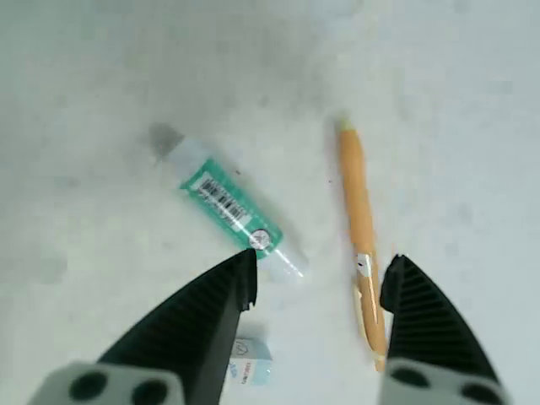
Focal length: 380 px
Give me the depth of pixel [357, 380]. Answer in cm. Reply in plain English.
Its depth is about 23.1 centimetres.
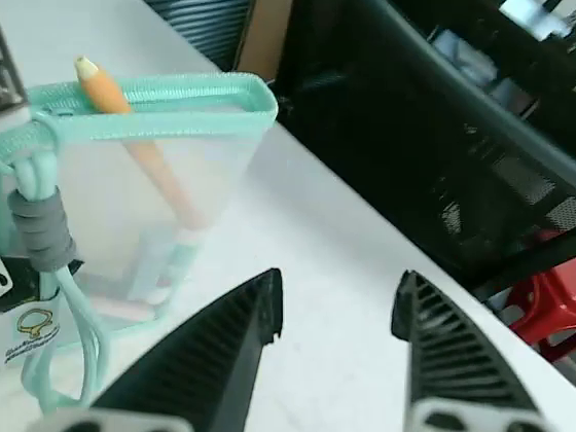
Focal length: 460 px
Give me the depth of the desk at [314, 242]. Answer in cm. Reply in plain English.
Its depth is about 47.3 centimetres.
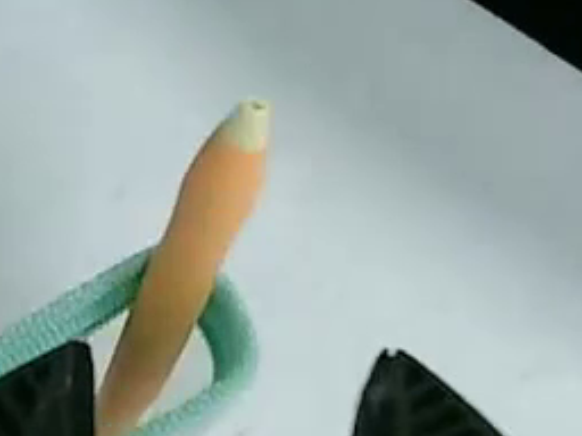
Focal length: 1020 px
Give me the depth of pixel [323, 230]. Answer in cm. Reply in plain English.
Its depth is about 42.2 centimetres.
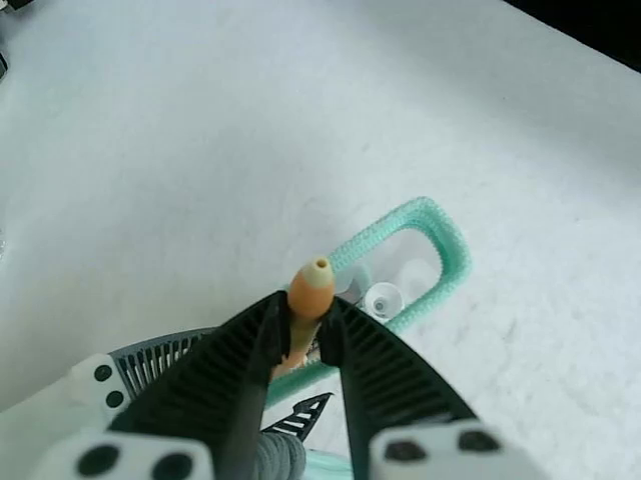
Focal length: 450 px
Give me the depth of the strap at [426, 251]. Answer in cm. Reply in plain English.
Its depth is about 34.2 centimetres.
